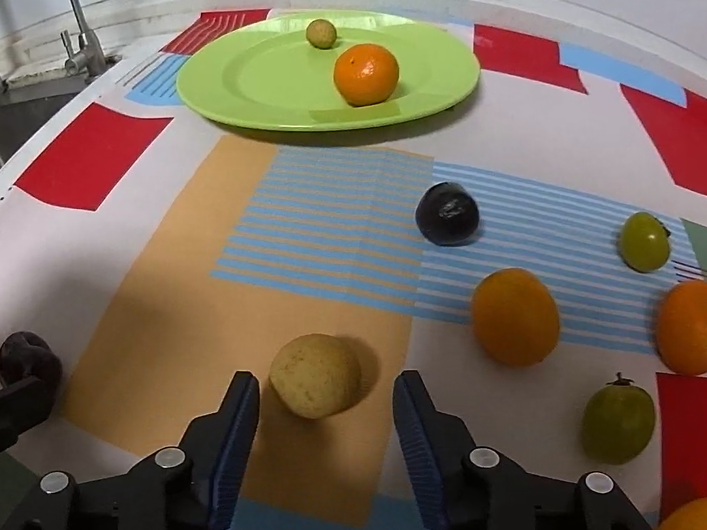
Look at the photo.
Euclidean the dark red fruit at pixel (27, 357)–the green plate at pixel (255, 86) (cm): 22
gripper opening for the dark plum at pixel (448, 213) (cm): 3
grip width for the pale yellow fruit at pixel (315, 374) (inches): 1
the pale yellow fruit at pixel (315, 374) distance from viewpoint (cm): 12
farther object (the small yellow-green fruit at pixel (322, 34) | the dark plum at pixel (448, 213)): small yellow-green fruit
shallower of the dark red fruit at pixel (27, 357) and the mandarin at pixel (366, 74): dark red fruit
